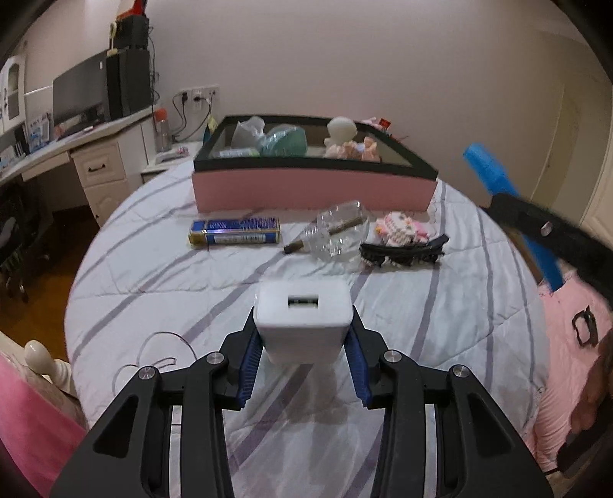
1. Estimate the camera's range to the spot at column 107, row 169. [centimetres] Tell me briefly.
Maybe 72.9 centimeters.
2. Estimate the camera's range to the spot at column 334, row 357. [centimetres] Tell me briefly.
Maybe 10.9 centimeters.
3. Estimate the camera's range to the spot at column 283, row 302. [centimetres] Tell me briefly.
Maybe 9.0 centimeters.
4. Estimate the camera's range to the spot at column 427, row 251. [centimetres] Tell me briefly.
Maybe 18.8 centimeters.
